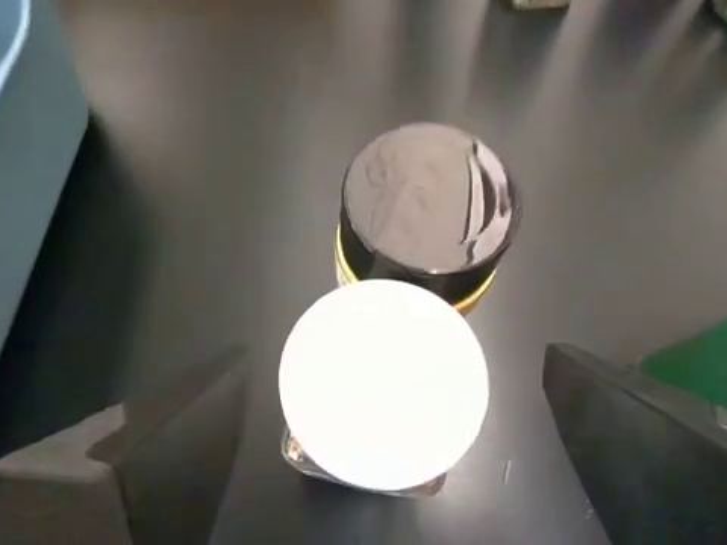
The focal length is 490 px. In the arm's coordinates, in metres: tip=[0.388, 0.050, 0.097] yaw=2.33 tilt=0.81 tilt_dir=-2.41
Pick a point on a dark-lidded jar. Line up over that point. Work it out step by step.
Dark-lidded jar: pixel (427, 205)
Going straight down, the gripper lands at: (401, 362)
Gap right in the image ≈ 0.007 m
Gap up in the image ≈ 0.035 m
Image right, in the arm's axes = (cos(yaw), sin(yaw)) = (cos(2.33), sin(2.33)) = (-0.688, 0.725)
Image up, in the arm's axes = (-sin(yaw), cos(yaw)) = (-0.725, -0.688)
Move = gap right · image right + gap up · image up = 0.007 · (-0.688, 0.725) + 0.035 · (-0.725, -0.688) = (-0.030, -0.019) m
Target = tip + move = (0.388, 0.050) + (-0.030, -0.019) = (0.358, 0.031) m
Length of the move = √((-0.030)² + (-0.019)²) = 0.036 m
Lined up already (within 0.02 m)? 0.036 ≥ 0.02, so no
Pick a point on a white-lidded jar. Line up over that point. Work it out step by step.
White-lidded jar: pixel (382, 383)
Going straight down, the gripper lands at: (401, 362)
Gap right in the image ≈ -0.005 m
Gap up in the image ≈ -0.006 m
Image right, in the arm's axes = (cos(yaw), sin(yaw)) = (cos(2.33), sin(2.33)) = (-0.688, 0.725)
Image up, in the arm's axes = (-sin(yaw), cos(yaw)) = (-0.725, -0.688)
Move = gap right · image right + gap up · image up = -0.005 · (-0.688, 0.725) + (-0.006) · (-0.725, -0.688) = (0.008, 0.001) m
Target = tip + move = (0.388, 0.050) + (0.008, 0.001) = (0.396, 0.051) m
Length of the move = √(0.008² + 0.001²) = 0.008 m
Lined up already (within 0.02 m)? 0.008 < 0.02, so yes
